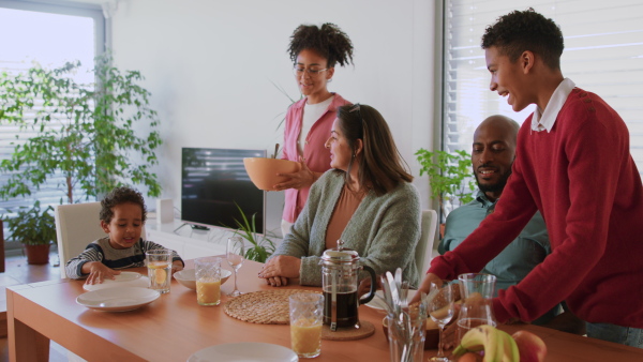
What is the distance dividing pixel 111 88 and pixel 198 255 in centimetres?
199

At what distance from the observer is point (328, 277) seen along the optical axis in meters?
1.57

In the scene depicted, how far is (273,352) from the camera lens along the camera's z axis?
1.37m

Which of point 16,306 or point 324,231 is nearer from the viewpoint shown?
point 16,306

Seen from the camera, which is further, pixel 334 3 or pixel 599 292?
pixel 334 3

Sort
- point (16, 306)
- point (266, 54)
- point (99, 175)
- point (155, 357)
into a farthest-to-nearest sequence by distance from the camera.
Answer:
1. point (99, 175)
2. point (266, 54)
3. point (16, 306)
4. point (155, 357)

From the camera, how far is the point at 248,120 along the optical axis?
15.2 ft

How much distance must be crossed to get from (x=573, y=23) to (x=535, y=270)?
2.03 metres

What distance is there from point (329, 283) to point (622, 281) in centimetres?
70

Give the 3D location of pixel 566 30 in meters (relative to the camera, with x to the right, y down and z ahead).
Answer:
(1.17, -0.72, 3.07)

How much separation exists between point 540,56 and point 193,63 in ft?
13.1

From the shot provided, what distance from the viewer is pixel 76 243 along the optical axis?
2.61 meters

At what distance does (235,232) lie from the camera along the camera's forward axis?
167 inches

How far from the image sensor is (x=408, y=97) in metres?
3.52

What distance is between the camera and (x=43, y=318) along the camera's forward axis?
5.80 feet

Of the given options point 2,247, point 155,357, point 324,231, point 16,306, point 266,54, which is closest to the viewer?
point 155,357

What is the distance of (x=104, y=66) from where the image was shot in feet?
18.9

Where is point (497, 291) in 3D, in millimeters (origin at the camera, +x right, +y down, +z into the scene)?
(410, 258, 1493)

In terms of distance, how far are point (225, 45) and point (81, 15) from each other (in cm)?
226

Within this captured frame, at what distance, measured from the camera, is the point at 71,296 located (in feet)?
6.16

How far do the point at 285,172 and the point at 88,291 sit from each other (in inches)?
40.6

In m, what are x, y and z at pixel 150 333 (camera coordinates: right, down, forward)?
(-0.41, 0.36, 1.53)
